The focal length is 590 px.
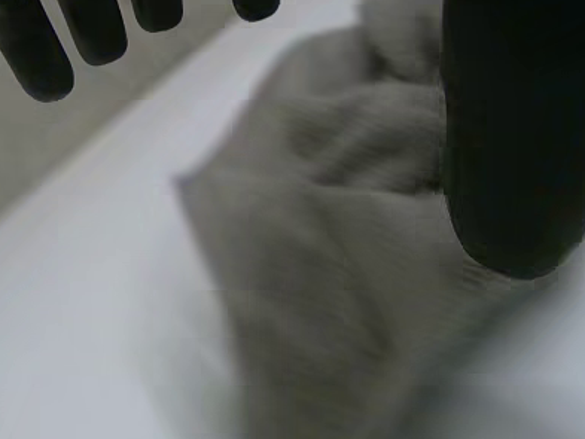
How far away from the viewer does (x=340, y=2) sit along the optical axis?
24.61 inches

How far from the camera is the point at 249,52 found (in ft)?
2.084

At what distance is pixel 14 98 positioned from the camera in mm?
617

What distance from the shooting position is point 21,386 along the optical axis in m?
0.419

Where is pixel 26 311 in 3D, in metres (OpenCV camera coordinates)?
(-0.224, 0.078, 0.481)

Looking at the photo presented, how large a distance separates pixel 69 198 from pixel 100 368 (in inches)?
9.53

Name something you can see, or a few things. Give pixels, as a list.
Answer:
- towel [337,261]

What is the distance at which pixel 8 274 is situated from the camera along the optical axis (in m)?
0.536

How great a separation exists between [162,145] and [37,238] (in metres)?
0.153

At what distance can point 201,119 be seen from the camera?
57.4cm

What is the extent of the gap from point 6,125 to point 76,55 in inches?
4.38

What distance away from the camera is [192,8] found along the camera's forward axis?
70.2cm

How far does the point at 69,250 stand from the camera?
51.8cm

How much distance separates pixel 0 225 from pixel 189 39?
0.314 m

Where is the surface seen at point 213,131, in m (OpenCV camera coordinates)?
(-0.075, -0.083, 0.546)
